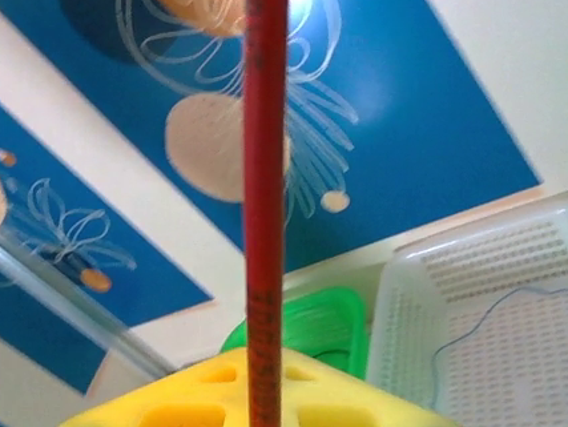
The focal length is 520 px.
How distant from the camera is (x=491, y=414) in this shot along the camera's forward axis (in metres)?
0.595

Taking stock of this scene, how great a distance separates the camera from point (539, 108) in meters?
0.546

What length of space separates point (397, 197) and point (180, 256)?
0.368 meters

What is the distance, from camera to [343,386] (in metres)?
0.077

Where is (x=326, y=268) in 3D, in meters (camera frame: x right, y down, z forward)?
(0.062, 0.080, 0.790)

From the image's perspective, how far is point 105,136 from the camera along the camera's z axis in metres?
0.700

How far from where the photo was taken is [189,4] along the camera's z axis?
1.787ft

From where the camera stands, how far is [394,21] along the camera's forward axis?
1.685ft

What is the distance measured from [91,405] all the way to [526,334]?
755 mm

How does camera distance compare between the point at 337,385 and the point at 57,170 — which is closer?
the point at 337,385

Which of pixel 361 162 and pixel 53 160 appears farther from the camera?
pixel 53 160

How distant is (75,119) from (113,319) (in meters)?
0.479

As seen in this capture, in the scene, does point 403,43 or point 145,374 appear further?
point 145,374

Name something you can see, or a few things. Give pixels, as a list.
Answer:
- thin blue wire [470, 333]

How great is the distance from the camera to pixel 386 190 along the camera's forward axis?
2.180 ft

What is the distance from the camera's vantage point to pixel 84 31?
59.4 centimetres

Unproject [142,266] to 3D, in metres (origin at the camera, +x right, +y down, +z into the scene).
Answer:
(-0.242, 0.091, 0.887)
